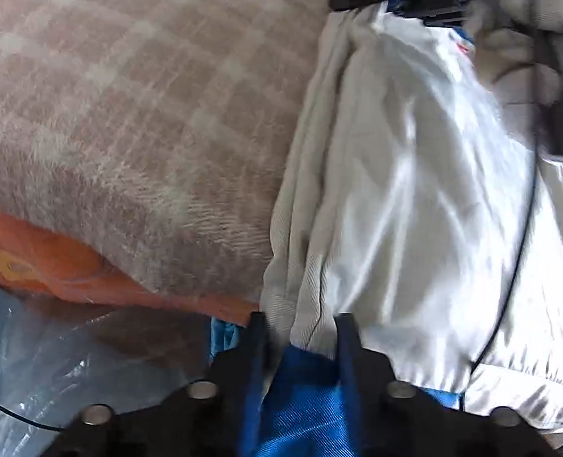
**Question:** Which has the larger distance to the camera, point <293, 346> or point <303, 55>? Use a full sentence.
**Answer:** Depth comparison of point <293, 346> and point <303, 55>: the farther is point <303, 55>.

**Question:** Going by depth from the camera, is point <456, 270> the nearer one relative to point <328, 320>? Yes or no?
**Answer:** No

**Question:** How far are point <293, 346> and point <185, 238> from each other? Use a full sentence.
**Answer:** Between point <293, 346> and point <185, 238>, the distance is 5.1 centimetres.

**Question:** I need the actual distance from point <328, 320> to point <303, 55>, not the on-screen one. Use a full sentence.
**Answer:** The vector from point <328, 320> to point <303, 55> has a length of 15.6 centimetres.

**Question:** Point <512, 12> and point <333, 148>: distance? Use a full sentence.
**Answer:** The direct distance between point <512, 12> and point <333, 148> works out to 12.6 centimetres.

